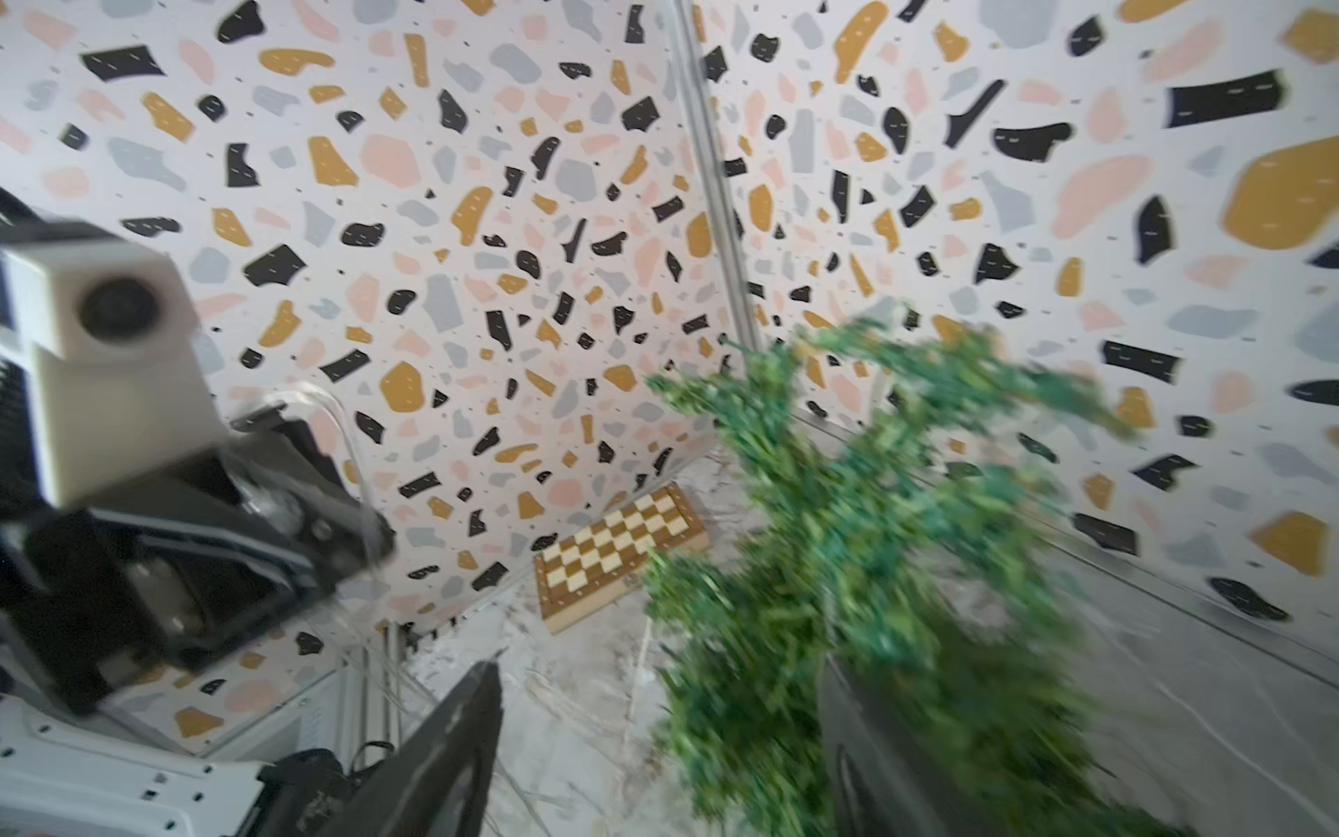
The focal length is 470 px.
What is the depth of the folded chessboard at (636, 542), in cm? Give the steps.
Physical span ~ 24.3 cm
Edges: (538, 599), (696, 509)
Apparent span = sqrt((696 - 538)**2 + (599 - 509)**2) = 182 px
Distance = focal length * physical span / apparent span = 470 * 24.3 / 182 = 62.8 cm
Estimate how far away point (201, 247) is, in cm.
51.1
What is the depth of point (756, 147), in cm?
65.4
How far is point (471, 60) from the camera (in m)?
0.570
